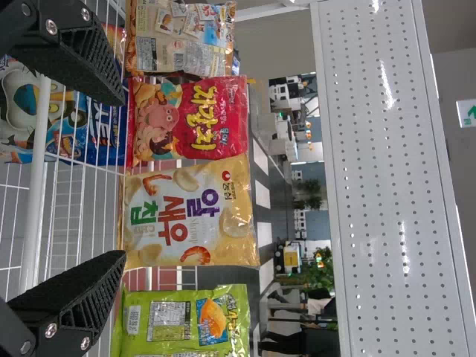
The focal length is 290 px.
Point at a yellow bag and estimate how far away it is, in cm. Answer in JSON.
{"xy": [190, 212], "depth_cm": 47.0}
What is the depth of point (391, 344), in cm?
43.8
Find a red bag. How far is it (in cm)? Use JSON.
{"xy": [190, 120], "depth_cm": 52.0}
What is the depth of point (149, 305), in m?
0.46
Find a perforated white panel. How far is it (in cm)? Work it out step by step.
Pixel: (387, 179)
Endpoints: (327, 185), (450, 173)
Apparent size = √((450 − 327)² + (185 − 173)²) = 124 px
Physical size ≈ 19.1 cm
Distance from the camera = focal length × physical size ÷ apparent size = 290 × 19.1 ÷ 124 = 44.7 cm
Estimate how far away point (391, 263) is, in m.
0.46
